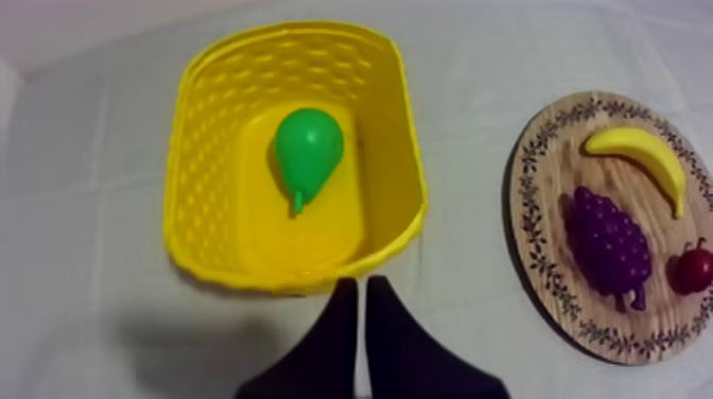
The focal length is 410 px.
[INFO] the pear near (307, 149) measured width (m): 0.06
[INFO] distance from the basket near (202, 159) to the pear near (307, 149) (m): 0.10
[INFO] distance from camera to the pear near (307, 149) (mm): 356
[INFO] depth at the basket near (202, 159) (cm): 35
